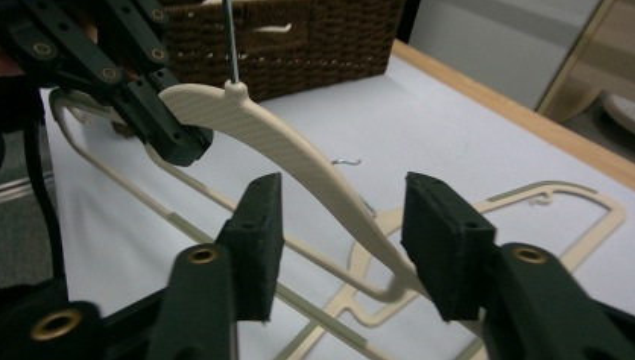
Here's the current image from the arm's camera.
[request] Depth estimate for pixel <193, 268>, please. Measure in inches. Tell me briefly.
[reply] Pixel <193, 268> appears at a camera distance of 2.6 in.
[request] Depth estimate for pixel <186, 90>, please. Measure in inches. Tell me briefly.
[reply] Pixel <186, 90> appears at a camera distance of 5.1 in.
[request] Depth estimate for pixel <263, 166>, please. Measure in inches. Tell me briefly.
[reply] Pixel <263, 166> appears at a camera distance of 13.3 in.
